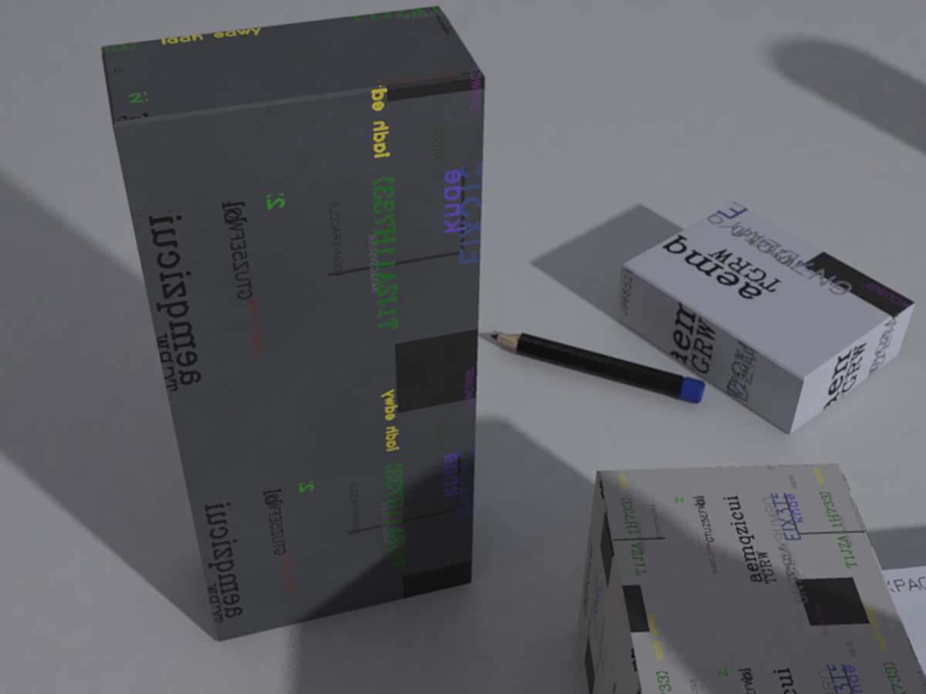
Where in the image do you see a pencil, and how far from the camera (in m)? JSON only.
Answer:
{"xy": [604, 366], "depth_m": 0.463}

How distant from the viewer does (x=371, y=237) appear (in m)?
0.29

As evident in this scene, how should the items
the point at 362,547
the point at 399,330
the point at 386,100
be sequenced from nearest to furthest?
the point at 386,100
the point at 399,330
the point at 362,547

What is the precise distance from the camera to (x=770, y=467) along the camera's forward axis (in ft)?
1.09

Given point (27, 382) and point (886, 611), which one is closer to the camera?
point (886, 611)

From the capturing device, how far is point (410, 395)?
33.0 centimetres

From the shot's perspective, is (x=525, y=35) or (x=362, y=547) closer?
(x=362, y=547)

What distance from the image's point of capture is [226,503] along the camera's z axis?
336mm

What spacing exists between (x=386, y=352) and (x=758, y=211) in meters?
0.29

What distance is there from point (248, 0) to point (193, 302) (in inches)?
18.73

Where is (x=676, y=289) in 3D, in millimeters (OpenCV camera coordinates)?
(83, -22, 465)

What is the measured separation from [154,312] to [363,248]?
5.2 cm

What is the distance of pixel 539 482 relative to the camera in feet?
1.40

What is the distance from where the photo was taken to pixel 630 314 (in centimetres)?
48.7

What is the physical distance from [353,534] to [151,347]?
6.32 inches

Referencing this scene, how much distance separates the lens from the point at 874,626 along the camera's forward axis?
0.962ft

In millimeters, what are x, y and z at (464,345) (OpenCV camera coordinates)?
(0, 0, 323)

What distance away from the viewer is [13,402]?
454 millimetres
